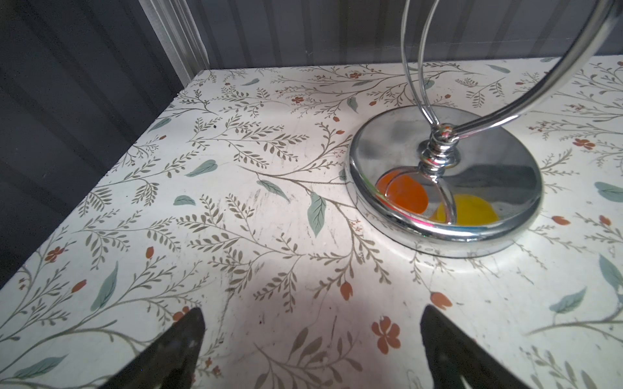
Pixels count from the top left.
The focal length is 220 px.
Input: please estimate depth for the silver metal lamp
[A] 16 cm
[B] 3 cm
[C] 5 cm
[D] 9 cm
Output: [A] 16 cm
